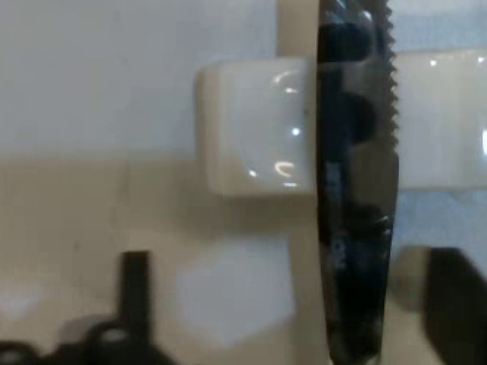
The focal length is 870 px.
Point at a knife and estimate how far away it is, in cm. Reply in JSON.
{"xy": [356, 90], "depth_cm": 18.5}
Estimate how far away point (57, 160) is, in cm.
21.3
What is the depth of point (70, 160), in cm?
21.3
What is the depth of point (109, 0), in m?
0.212
